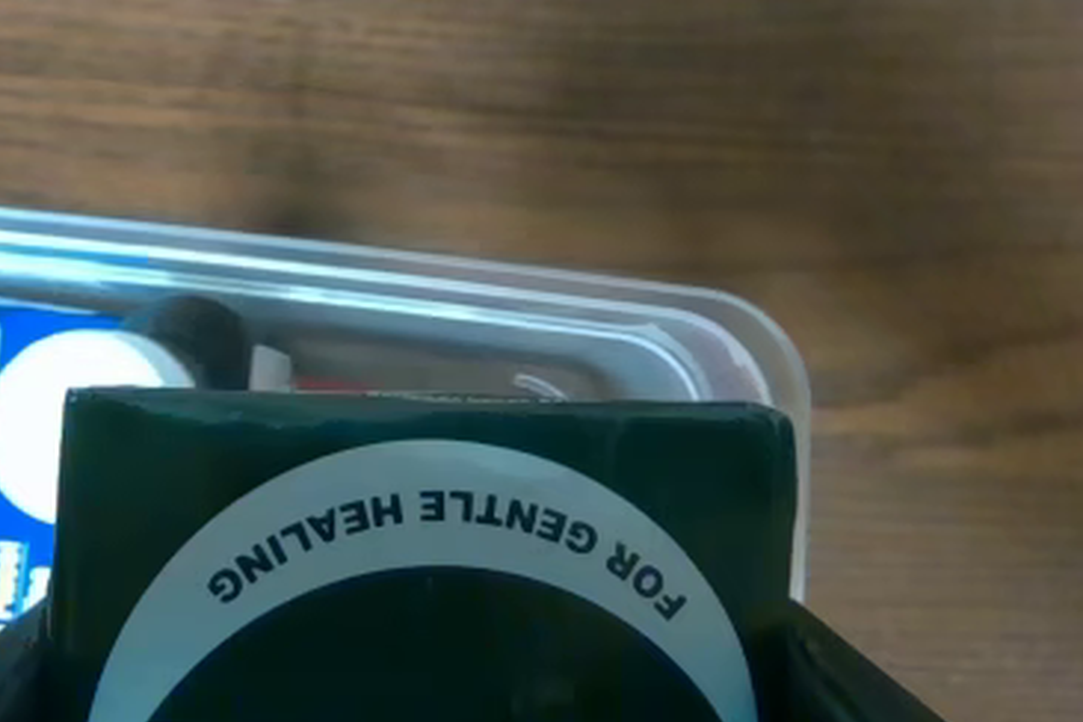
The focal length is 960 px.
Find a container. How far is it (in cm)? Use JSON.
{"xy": [389, 318], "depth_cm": 25.8}
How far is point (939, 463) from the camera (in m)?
0.26
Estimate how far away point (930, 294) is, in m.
0.26
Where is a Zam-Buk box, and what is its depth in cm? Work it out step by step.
Location: (409, 599)
Endpoints: (45, 625), (756, 625)
Span in the image = 756 − 45 = 711 px
True span ≈ 5.7 cm
Distance from the camera = focal length × true span / span in the image = 960 × 5.7 / 711 = 7.7 cm
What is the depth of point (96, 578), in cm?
7.5
